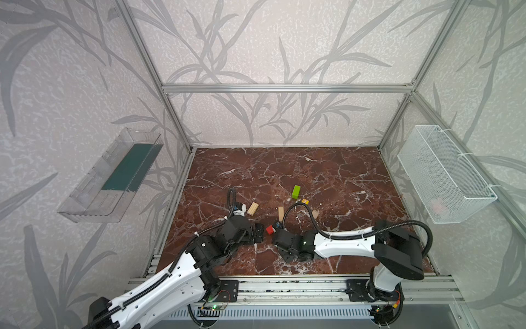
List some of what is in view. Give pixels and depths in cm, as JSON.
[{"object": "aluminium frame crossbar", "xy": [166, 88], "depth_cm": 95.7}]
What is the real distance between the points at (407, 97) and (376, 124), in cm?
20.9
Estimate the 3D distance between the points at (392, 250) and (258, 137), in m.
0.940
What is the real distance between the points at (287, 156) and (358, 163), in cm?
41.3
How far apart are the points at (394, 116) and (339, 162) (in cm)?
38.4
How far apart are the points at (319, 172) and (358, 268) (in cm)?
49.6
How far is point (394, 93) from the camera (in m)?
1.015
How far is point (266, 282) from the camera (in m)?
0.786
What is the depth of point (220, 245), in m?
0.570
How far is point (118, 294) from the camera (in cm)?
72.8
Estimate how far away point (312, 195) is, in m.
1.027
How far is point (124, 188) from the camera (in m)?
0.600
